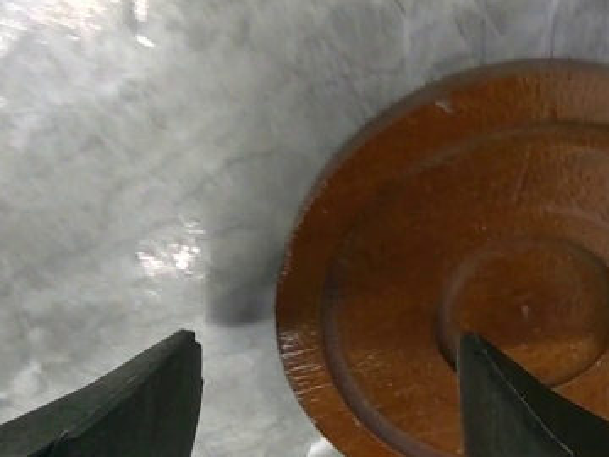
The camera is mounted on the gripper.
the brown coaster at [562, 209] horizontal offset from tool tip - right: 4.8 cm
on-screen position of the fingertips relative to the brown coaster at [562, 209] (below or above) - below
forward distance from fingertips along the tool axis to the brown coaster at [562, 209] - 1.4 cm
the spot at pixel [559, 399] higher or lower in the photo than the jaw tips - lower
